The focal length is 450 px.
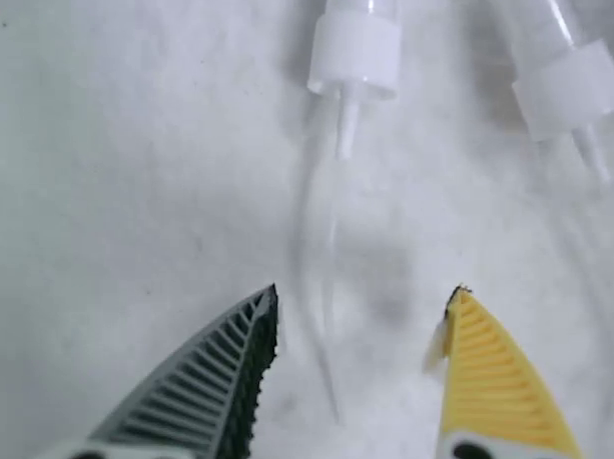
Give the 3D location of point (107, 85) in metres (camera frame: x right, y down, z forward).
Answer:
(-0.059, -0.042, 0.135)

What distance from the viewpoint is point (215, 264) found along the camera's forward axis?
0.460ft

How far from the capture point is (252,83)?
13.1 centimetres

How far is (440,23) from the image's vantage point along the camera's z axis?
0.411 ft

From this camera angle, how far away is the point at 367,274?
137 millimetres

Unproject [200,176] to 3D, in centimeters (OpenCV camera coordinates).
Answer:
(-3.2, -1.6, 13.6)

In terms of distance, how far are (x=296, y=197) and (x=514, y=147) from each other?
0.064 metres

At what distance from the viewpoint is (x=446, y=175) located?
0.429 ft

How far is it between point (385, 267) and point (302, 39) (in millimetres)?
70

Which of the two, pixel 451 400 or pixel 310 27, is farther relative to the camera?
pixel 310 27

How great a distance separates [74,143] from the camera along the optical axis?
13.8 centimetres

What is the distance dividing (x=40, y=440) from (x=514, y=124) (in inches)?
7.18

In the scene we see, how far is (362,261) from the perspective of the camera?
13.6 cm

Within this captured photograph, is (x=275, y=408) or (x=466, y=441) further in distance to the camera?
(x=275, y=408)

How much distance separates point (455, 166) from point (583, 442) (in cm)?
9.6

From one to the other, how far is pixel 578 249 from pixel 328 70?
8.9cm

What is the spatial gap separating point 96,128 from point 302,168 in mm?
63

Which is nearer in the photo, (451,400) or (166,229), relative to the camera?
(451,400)

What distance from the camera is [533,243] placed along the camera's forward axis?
0.432ft

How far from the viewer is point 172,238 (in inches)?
5.51

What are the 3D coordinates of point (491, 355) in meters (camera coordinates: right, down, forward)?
(0.041, 0.028, 0.100)
